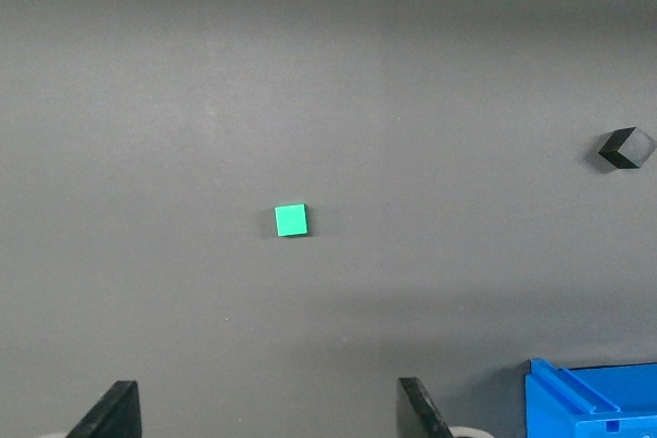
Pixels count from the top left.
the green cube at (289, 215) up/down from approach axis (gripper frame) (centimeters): up by 6
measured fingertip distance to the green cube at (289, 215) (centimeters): 39
